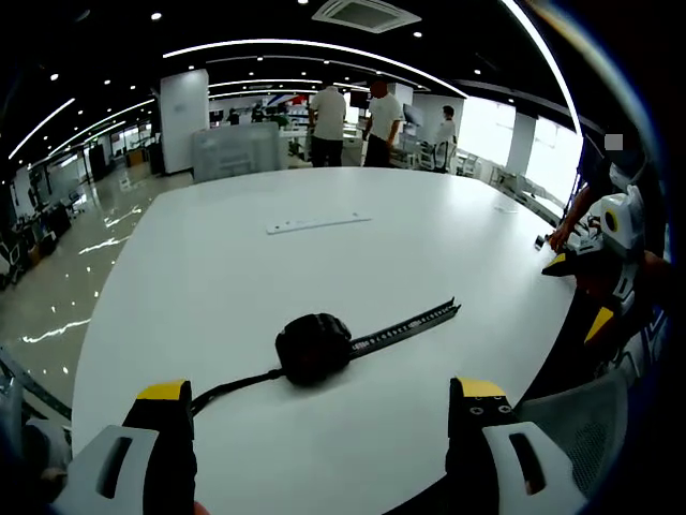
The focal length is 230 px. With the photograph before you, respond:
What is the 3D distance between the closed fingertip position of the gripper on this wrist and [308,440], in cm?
15.9

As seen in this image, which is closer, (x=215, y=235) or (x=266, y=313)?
(x=266, y=313)

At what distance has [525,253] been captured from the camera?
0.58 meters

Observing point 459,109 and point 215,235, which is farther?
point 459,109

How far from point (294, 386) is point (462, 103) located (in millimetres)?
6999

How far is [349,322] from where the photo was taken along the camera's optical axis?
13.49 inches

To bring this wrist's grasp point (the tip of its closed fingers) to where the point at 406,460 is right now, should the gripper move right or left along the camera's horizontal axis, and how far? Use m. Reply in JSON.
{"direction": "right", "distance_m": 0.083}

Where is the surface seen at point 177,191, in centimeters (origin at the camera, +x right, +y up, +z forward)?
(-67.7, 35.3, 79.8)

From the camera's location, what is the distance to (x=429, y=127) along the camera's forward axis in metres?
5.27

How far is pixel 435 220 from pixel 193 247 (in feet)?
2.31

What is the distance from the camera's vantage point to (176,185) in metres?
3.48

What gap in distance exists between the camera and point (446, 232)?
2.009ft

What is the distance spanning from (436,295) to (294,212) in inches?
17.19

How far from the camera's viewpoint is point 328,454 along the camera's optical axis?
0.19m

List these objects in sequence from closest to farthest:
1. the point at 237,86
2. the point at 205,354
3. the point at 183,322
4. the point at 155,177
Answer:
the point at 205,354 < the point at 183,322 < the point at 155,177 < the point at 237,86

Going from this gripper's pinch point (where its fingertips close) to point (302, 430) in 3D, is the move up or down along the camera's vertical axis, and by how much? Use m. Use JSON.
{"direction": "down", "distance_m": 0.121}

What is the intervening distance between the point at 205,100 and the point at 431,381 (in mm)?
6441

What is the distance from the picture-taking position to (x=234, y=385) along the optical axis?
24.2cm

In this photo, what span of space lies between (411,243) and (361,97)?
582.8 centimetres

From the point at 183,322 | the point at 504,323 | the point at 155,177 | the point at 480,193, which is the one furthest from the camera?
the point at 155,177

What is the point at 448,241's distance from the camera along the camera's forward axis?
0.57m

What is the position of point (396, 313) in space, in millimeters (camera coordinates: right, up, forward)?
(108, -69, 360)

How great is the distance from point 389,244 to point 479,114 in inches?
244.77

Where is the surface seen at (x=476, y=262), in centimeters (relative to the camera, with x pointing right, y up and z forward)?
(37.9, 2.4, 50.5)

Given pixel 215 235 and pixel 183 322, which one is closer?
pixel 183 322

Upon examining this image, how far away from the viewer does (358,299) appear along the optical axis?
1.249 feet

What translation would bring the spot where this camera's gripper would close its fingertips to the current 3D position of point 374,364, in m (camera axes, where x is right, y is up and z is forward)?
(0.056, -0.067, 0.172)
